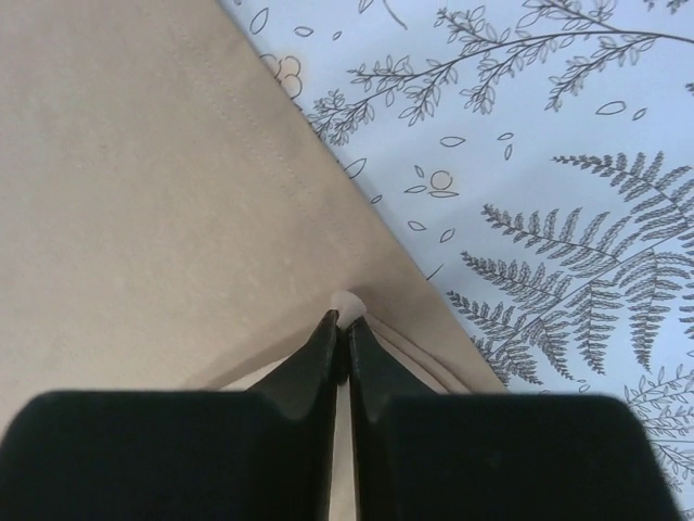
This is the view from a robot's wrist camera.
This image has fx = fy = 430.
What's the depth to the surface at (489, 90)?
a: 0.140 m b: 0.300 m
a
Is the surface at (209, 376) further away from the camera than the surface at (495, 243)?
a: No b: Yes
b
Quick one: depth of the surface at (23, 238)?
a: 0.184 m b: 0.300 m
a
From where this photo was taken, how far away is the surface at (86, 360)?
a: 0.210 m b: 0.389 m c: 0.722 m
a
Using depth, how far is the surface at (489, 90) from the surface at (495, 243)?
a: 0.108 m b: 0.055 m
b
